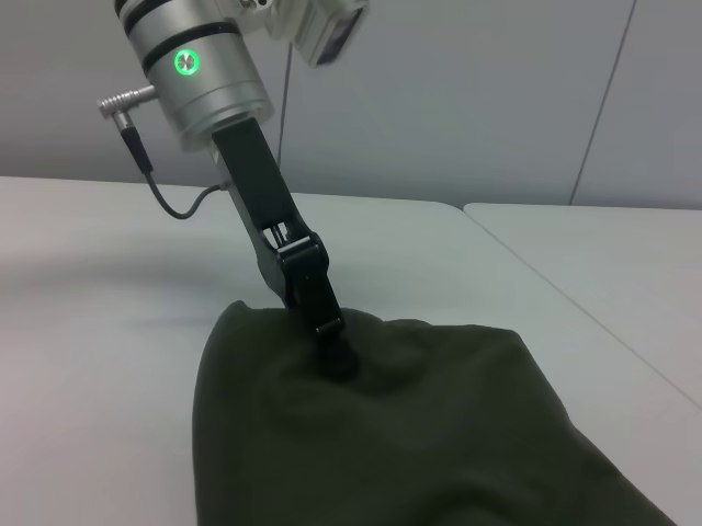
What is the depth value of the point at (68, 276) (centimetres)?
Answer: 49.4
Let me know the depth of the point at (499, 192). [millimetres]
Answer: 875
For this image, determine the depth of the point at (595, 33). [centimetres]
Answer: 80.7
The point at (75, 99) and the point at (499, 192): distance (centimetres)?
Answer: 51.7
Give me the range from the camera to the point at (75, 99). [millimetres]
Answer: 683
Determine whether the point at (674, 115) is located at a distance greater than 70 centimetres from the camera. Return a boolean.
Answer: True
